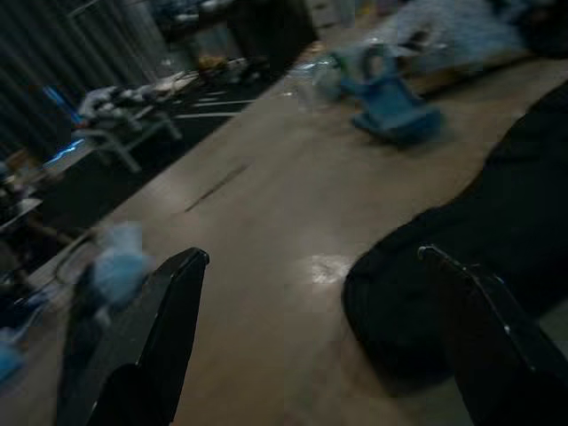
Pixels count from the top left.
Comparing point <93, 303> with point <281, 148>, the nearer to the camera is point <93, 303>.
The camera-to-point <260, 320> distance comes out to 27cm.
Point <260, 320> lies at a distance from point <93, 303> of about 18cm.
